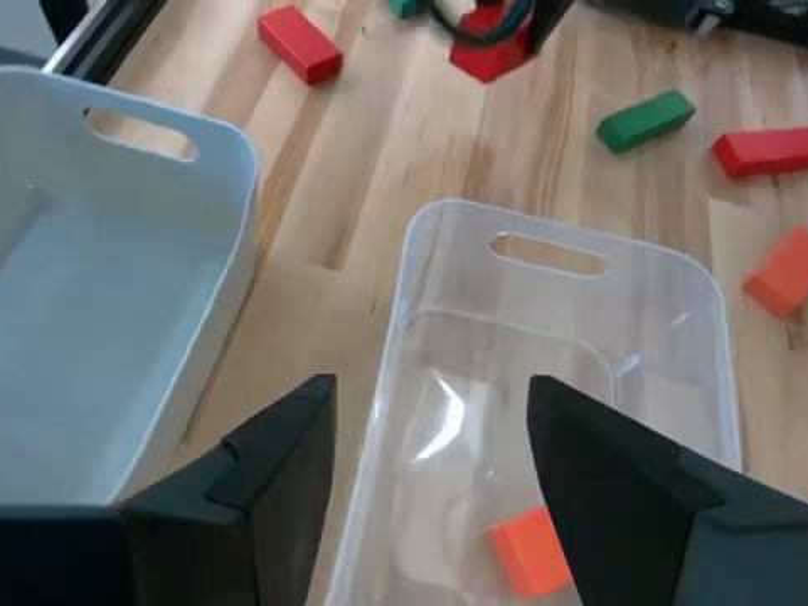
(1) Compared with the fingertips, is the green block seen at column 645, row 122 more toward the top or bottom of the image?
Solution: Top
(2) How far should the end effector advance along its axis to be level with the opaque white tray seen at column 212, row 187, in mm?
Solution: 179 mm
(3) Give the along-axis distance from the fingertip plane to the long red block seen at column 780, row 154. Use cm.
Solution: 29.7 cm
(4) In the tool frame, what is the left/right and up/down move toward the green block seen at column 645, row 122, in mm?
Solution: Right 165 mm, up 48 mm
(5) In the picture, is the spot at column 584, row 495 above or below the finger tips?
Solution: Below
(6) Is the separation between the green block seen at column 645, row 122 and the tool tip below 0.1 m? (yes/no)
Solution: No
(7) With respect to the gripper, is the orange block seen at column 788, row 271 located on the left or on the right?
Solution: Right
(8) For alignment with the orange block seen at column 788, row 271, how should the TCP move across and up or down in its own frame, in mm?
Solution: Right 230 mm, down 36 mm
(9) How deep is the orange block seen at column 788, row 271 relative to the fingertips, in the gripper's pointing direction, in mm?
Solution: 221 mm
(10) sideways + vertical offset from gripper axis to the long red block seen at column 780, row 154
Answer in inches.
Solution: Right 10.3 in, up 1.1 in
